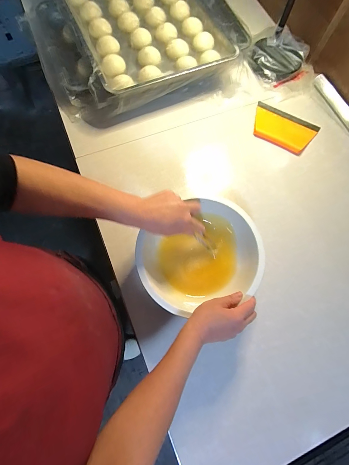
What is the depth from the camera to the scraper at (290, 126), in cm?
68.4
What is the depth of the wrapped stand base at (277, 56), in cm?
74.1
